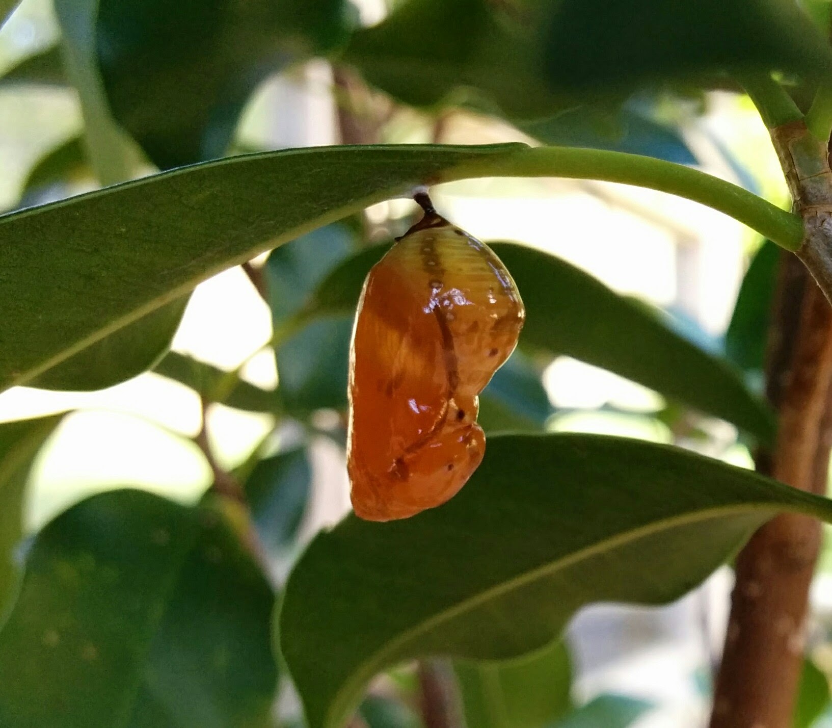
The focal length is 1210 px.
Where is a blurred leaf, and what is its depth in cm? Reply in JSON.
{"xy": [589, 332], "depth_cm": 10.7}
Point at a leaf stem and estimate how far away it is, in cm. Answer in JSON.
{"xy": [642, 177], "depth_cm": 7.0}
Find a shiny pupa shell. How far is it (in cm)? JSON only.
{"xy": [424, 366], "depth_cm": 7.4}
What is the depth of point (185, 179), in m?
0.070
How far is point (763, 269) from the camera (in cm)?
13.0
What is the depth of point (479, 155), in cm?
6.9
